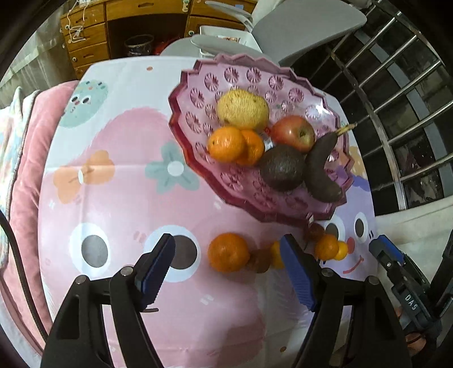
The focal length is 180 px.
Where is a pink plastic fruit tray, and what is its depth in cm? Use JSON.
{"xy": [198, 84], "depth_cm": 19.8}
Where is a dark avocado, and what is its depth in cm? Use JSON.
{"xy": [281, 167], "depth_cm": 17.4}
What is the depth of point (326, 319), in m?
0.043
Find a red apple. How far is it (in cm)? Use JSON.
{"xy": [294, 132], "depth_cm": 21.2}
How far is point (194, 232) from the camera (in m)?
0.202
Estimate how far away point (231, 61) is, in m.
0.217
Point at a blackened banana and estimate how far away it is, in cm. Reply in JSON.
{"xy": [320, 169], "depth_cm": 19.9}
